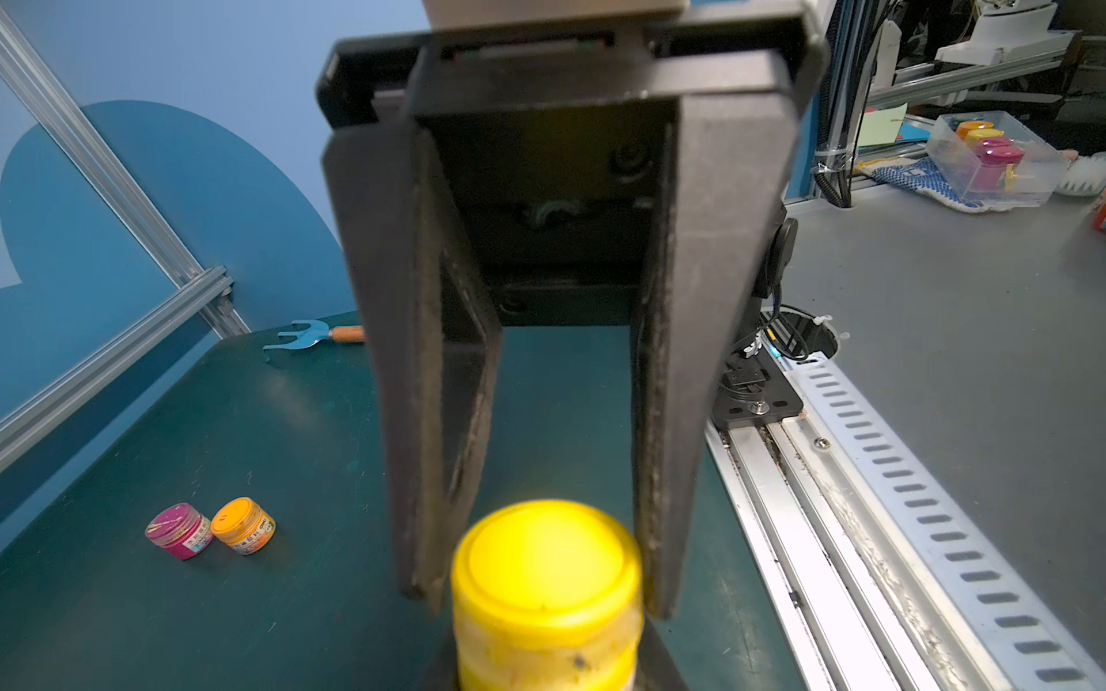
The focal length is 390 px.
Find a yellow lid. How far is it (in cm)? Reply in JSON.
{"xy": [546, 554], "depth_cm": 7.0}
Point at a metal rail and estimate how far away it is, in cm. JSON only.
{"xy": [838, 509], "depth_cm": 26.2}
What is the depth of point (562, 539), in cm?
7.2
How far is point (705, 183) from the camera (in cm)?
6.4
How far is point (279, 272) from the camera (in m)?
0.611
